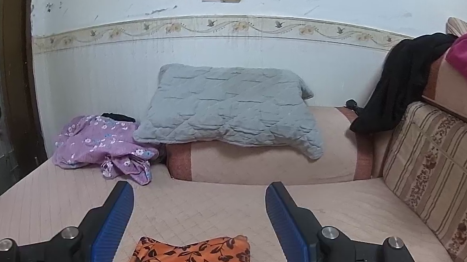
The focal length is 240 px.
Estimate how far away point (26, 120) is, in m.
1.092
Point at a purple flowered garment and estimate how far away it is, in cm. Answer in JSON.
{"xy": [89, 130], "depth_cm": 103.0}
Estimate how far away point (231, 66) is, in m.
1.036
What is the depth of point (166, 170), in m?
0.898
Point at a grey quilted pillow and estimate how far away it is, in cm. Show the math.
Position in the image: (233, 105)
Edges: (151, 100), (313, 115)
Span in the image = √((313 − 151)² + (115 − 100)²) = 163 px
Physical span ≈ 57.1 cm
Depth = focal length × physical span ÷ span in the image = 240 × 57.1 ÷ 163 = 84.1 cm
